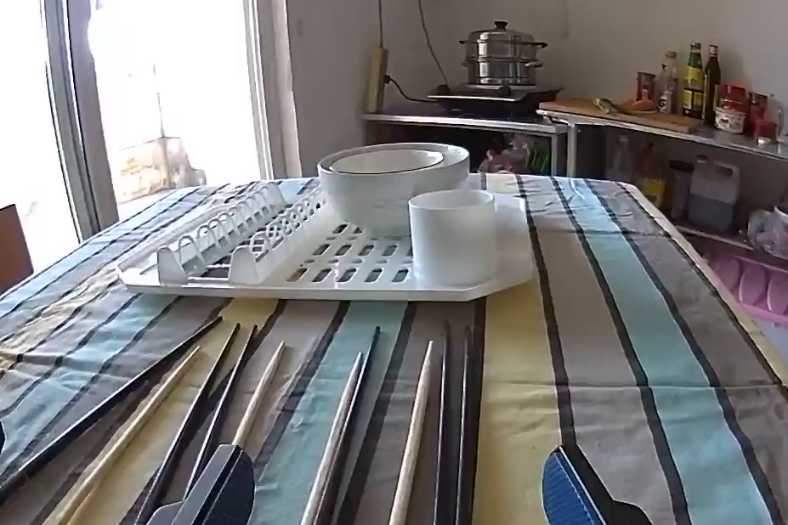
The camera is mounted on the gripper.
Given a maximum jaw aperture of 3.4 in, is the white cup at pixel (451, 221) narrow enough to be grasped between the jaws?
yes

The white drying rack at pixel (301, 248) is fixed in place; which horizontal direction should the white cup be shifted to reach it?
left

